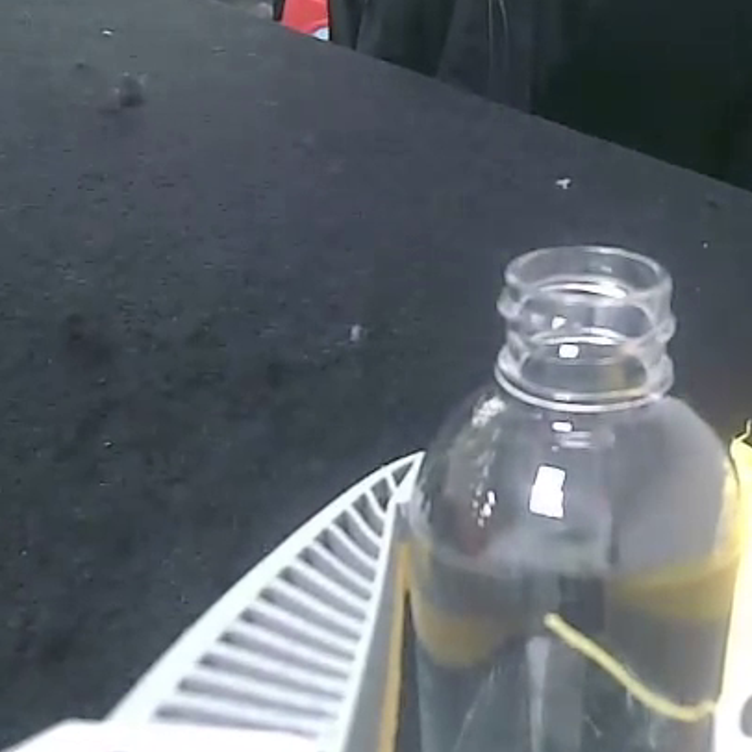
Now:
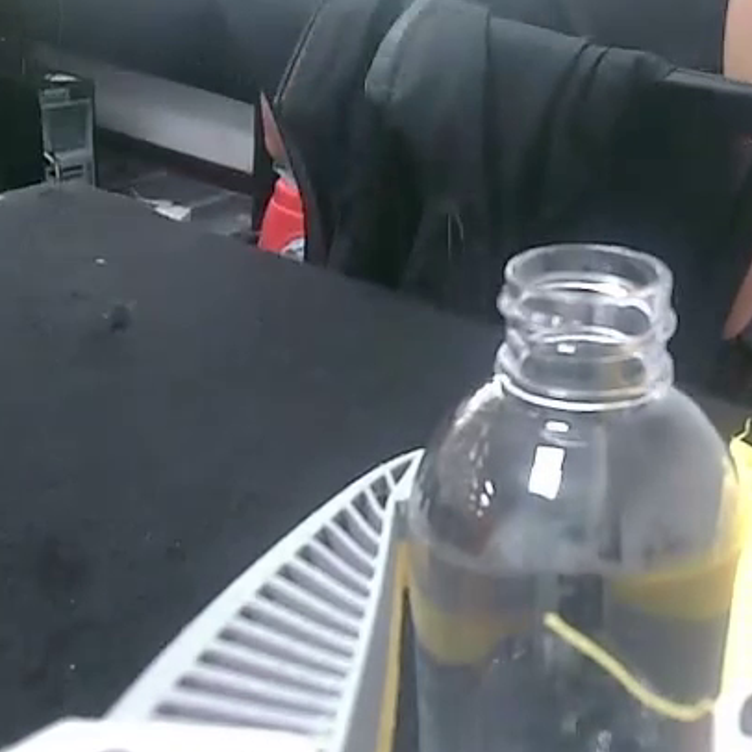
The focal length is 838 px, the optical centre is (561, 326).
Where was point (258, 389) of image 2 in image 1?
[281, 173]
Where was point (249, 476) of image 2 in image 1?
[275, 262]
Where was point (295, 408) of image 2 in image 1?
[320, 194]
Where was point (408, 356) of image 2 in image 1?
[438, 144]
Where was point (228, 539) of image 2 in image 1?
[256, 324]
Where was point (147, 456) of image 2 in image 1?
[169, 238]
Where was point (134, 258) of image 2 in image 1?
[144, 30]
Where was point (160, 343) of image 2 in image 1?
[176, 122]
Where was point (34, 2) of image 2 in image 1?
out of view
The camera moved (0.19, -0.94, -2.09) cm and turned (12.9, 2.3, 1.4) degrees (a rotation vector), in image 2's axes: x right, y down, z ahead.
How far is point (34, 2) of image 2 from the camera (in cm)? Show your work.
Match in image 1: out of view, so can't triangulate
Estimated depth ≈ 181.0 cm
